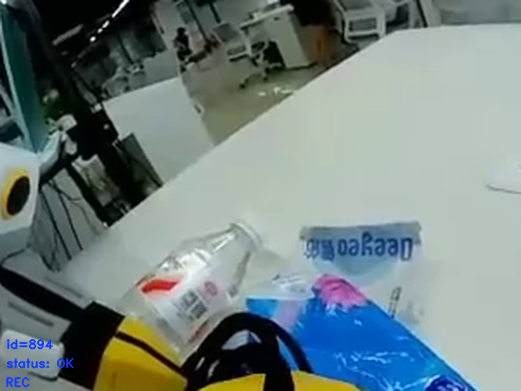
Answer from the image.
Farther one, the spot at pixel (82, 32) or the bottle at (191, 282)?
spot at pixel (82, 32)

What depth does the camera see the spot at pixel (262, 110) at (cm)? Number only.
339.9

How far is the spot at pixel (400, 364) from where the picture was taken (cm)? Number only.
16.3

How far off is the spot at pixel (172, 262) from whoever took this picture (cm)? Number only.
27.4

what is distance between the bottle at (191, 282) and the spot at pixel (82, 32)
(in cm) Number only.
575.0

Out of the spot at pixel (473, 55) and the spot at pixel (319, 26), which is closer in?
spot at pixel (473, 55)

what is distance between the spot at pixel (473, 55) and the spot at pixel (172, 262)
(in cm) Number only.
58.8

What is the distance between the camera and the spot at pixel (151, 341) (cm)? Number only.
18.7

